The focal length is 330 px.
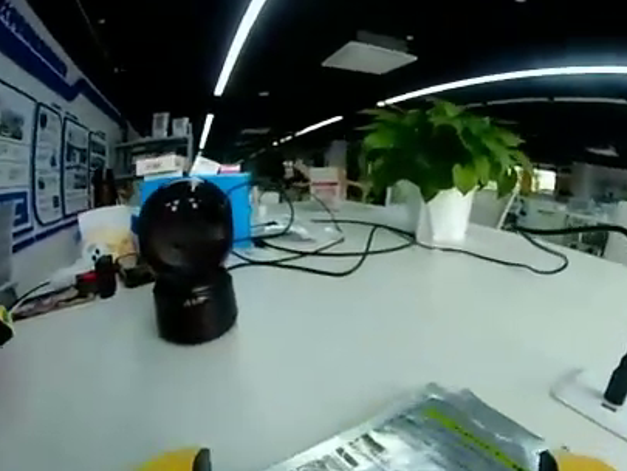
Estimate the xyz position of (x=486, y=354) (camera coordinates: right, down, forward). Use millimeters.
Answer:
(133, 90, 216)

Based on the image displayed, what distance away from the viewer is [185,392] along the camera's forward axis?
196mm

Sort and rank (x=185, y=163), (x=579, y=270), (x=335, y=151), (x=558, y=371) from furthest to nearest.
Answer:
(x=335, y=151), (x=185, y=163), (x=579, y=270), (x=558, y=371)

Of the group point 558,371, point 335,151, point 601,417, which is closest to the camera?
point 601,417

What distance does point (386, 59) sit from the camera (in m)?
3.665

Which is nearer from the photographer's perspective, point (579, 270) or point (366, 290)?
point (366, 290)

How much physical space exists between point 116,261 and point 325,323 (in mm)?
431

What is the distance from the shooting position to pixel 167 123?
16.834 ft

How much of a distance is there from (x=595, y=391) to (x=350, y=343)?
0.643ft

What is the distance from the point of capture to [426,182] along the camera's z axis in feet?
1.997

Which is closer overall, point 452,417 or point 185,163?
point 452,417

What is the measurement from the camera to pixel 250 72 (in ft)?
15.097

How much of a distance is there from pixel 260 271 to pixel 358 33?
3699 millimetres

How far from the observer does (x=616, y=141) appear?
3244 mm

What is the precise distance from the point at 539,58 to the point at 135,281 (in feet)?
13.883

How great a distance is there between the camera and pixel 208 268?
27.4 centimetres

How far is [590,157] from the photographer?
381.6 cm

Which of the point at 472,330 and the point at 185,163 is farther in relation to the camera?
the point at 185,163

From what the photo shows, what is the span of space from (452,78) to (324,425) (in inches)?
189.19

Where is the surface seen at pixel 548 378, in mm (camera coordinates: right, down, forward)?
(165, 98, 172)

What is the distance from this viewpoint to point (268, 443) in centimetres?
14.8

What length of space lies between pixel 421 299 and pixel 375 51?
12.880ft

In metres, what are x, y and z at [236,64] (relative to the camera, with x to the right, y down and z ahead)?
(-1.215, -2.463, 4.178)
